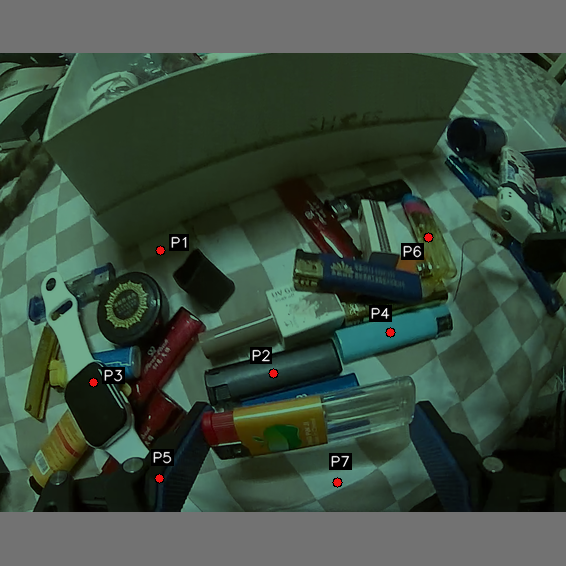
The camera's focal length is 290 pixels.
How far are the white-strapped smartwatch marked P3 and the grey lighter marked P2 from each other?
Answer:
10.2 centimeters
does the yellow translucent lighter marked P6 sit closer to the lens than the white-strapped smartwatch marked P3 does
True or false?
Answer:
False
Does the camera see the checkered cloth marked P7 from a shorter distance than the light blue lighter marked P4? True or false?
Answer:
True
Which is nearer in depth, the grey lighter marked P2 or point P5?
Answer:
Point P5
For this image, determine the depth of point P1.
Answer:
18.5 centimeters
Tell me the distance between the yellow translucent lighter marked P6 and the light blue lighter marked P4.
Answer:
7.6 centimeters
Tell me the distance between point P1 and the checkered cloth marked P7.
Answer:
18.1 centimeters
